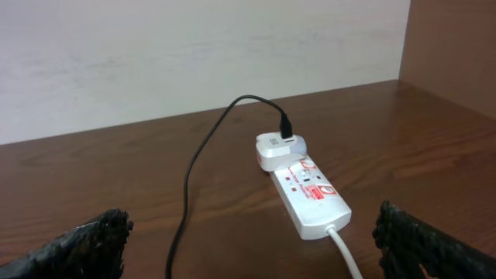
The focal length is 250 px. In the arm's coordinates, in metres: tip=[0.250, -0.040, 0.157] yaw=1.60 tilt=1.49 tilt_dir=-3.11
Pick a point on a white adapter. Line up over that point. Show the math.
White adapter: pixel (277, 149)
Where the gripper would land: below the image
Error right in the image ~ 0.030 m
Error up in the image ~ 0.229 m
Image right, in the arm's axes = (cos(yaw), sin(yaw)) = (cos(1.60), sin(1.60)) = (-0.029, 1.000)
Image up, in the arm's axes = (-sin(yaw), cos(yaw)) = (-1.000, -0.029)
Move = error right * image right + error up * image up = 0.030 * (-0.029, 1.000) + 0.229 * (-1.000, -0.029) = (-0.230, 0.023) m
Target = tip + move = (0.250, -0.040) + (-0.230, 0.023) = (0.020, -0.017) m
Length of the move = sqrt((-0.230)**2 + 0.023**2) = 0.231 m
Lined up to begin with (within 0.02 m)? 0.231 >= 0.02, so no
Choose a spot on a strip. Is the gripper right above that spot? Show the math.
Strip: pixel (311, 197)
Where the gripper would land: below the image
Error right in the image ~ 0.062 m
Error up in the image ~ 0.163 m
Image right, in the arm's axes = (cos(yaw), sin(yaw)) = (cos(1.60), sin(1.60)) = (-0.029, 1.000)
Image up, in the arm's axes = (-sin(yaw), cos(yaw)) = (-1.000, -0.029)
Move = error right * image right + error up * image up = 0.062 * (-0.029, 1.000) + 0.163 * (-1.000, -0.029) = (-0.165, 0.057) m
Target = tip + move = (0.250, -0.040) + (-0.165, 0.057) = (0.085, 0.017) m
Length of the move = sqrt((-0.165)**2 + 0.057**2) = 0.175 m
Lined up (within 0.02 m)? 0.175 >= 0.02, so no
